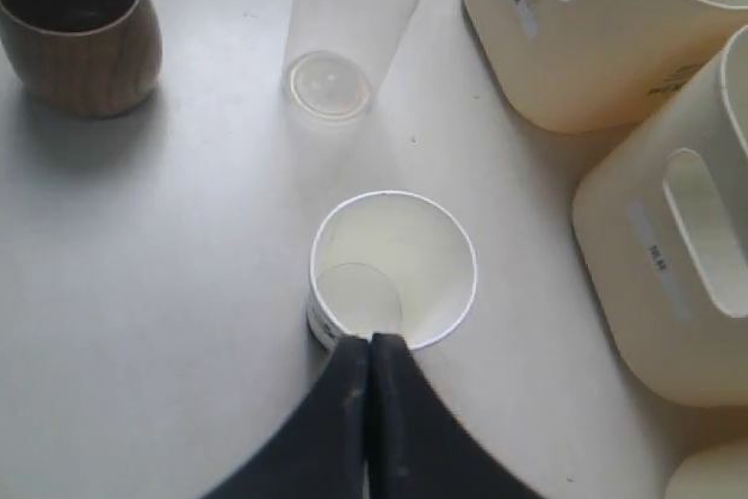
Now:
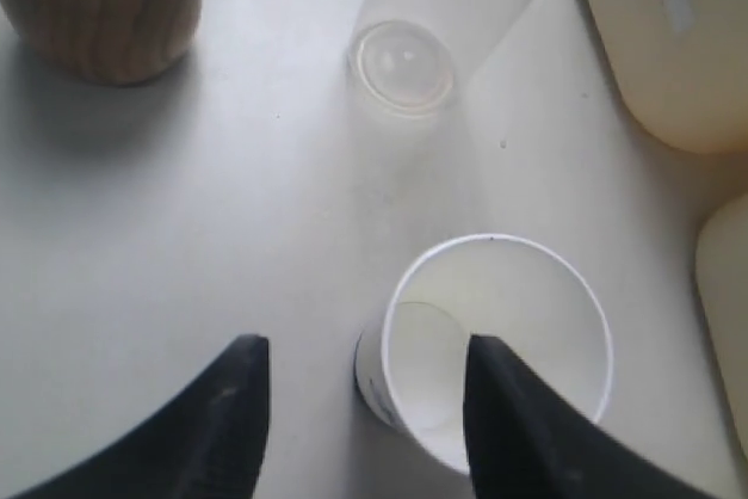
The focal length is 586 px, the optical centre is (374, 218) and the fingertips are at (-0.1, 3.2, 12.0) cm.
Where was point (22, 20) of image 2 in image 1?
[27, 71]
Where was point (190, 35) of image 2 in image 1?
[156, 74]
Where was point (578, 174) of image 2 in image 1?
[474, 158]
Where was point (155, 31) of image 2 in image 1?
[129, 72]
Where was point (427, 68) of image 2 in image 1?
[348, 85]
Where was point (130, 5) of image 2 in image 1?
[109, 55]
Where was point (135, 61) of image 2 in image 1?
[115, 98]
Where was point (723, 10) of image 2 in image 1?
[555, 21]
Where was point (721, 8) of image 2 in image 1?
[553, 20]
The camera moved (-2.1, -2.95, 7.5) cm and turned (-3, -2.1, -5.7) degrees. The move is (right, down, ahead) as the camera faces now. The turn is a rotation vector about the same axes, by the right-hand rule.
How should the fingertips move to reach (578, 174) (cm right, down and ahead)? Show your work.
Same point in image 1: (474, 158)
Lens distortion: small
Without the rotation = (474, 158) rotated by (3, 2.1, 5.7) degrees = (504, 138)
Parallax in x = 504 - 578 = -74 px
Pixels from centre = 504 - 374 = 130 px
Depth = (focal length * move right - pixels from centre * move ahead) / parallax = (586 * (-2.1) - 130 * 7.5) / (-74) = (-1230.6 - 975) / (-74) = -2205.6 / (-74) = 29.8 cm
Right of the camera = (x - centre x) * depth / focal length = (578 - 374) * 29.8 / 586 = 10.4 cm
Down from the camera = (y - centre y) * depth / focal length = (174 - 218) * 29.8 / 586 = -2.2 cm
Offset = (right, down, depth) - fingertips = (10.4, -2.2, 29.8) - (-0.1, 3.2, 12.0) = (10.5, -5.4, 17.8) cm
Between the fingers? no
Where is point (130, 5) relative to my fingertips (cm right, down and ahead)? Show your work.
Same point in image 1: (109, 55)
Lens distortion: small, but there's too little parallax to triangulate reliably
Estimated depth ≈ 20.6 cm
Right of the camera ≈ -8.4 cm
Down from the camera ≈ -7.4 cm
Offset = (right, down, depth) - fingertips = (-8.4, -7.4, 20.6) - (-0.1, 3.2, 12.0) = (-8.3, -10.6, 8.6) cm
Between the fingers? no
